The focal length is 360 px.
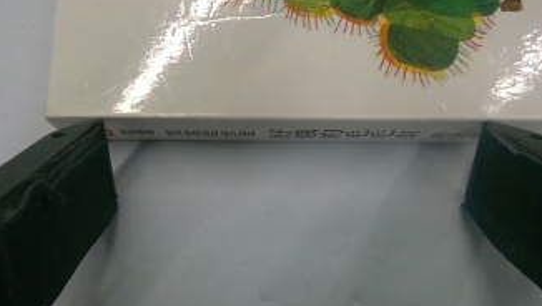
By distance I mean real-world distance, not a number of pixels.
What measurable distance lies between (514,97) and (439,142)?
0.020 m

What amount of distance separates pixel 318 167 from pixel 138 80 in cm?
5.0

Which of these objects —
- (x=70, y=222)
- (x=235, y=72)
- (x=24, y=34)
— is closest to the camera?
(x=70, y=222)

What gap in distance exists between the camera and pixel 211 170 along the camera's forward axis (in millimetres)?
94

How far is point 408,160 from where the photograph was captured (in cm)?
9.6

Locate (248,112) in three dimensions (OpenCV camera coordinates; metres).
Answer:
(-0.005, -0.010, 0.084)

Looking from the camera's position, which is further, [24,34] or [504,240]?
[24,34]

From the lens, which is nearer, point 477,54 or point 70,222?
point 70,222

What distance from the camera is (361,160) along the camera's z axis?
0.313 feet

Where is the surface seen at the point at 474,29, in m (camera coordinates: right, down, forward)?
(0.052, -0.031, 0.090)

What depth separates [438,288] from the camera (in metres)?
0.085

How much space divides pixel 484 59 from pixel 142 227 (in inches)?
3.69

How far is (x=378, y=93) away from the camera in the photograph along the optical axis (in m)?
0.086

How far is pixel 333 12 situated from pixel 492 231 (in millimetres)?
63

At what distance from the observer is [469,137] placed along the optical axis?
0.090m

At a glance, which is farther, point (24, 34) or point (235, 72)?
point (24, 34)

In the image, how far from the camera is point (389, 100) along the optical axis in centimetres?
8.5

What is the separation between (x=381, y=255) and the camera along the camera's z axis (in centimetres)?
8.7

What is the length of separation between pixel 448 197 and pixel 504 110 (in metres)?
0.025

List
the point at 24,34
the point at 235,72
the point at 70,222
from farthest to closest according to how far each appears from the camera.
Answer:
the point at 24,34 → the point at 235,72 → the point at 70,222

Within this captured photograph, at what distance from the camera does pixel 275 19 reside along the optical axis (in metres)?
0.091

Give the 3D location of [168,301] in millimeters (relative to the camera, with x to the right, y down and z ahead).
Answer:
(-23, 34, 83)

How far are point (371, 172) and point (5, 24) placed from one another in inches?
4.69
